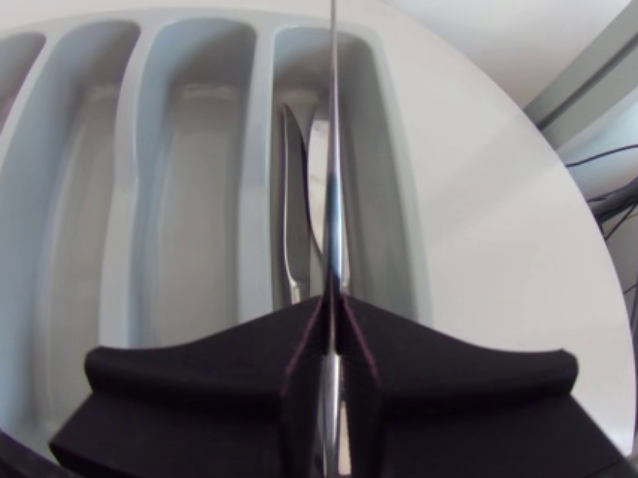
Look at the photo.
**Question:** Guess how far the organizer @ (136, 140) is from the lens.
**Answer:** 14.0 cm

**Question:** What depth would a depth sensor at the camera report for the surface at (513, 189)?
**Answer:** 23.7 cm

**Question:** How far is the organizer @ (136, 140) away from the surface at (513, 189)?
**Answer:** 26.1 cm

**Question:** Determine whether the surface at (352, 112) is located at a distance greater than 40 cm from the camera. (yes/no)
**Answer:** no

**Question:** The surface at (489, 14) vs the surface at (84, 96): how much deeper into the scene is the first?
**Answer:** 20.8 cm

